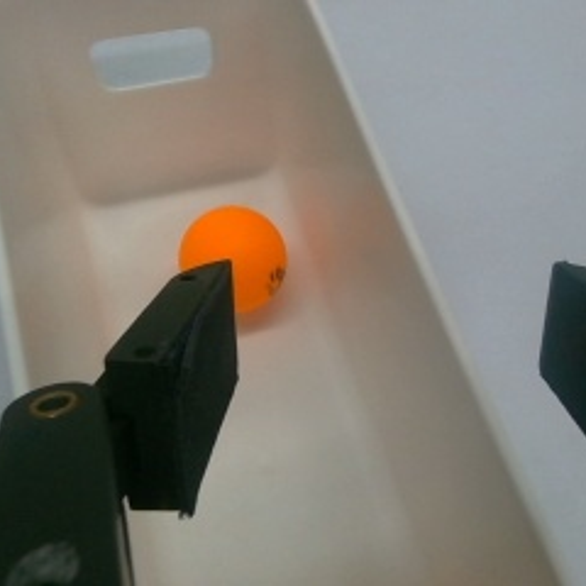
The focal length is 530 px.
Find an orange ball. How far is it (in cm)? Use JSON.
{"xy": [235, 235], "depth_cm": 19.0}
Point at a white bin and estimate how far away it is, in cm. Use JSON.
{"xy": [360, 494], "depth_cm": 19.7}
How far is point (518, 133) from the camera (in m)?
0.279
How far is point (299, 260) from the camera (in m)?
0.230
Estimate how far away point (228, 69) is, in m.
0.195
